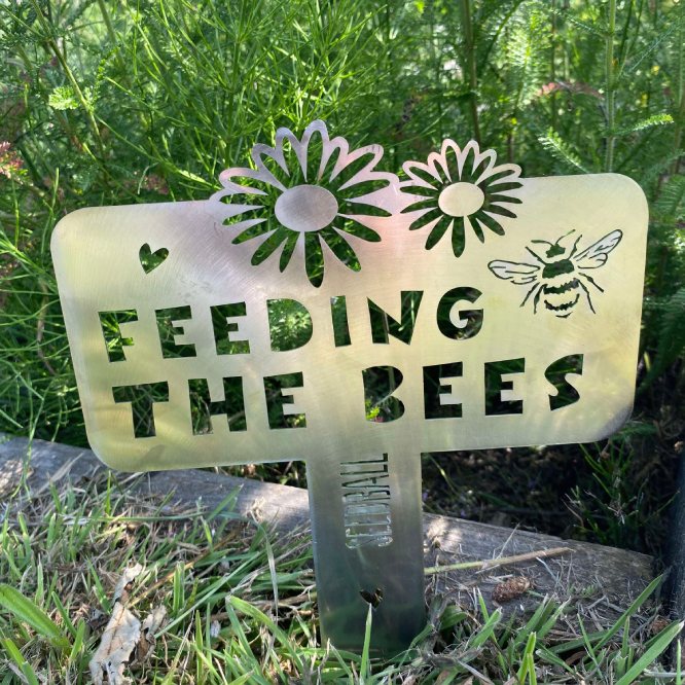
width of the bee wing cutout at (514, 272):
0.6 centimeters
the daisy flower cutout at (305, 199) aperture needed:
5.7 centimeters
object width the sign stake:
3.4 centimeters
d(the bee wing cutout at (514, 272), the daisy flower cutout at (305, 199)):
6.4 centimeters
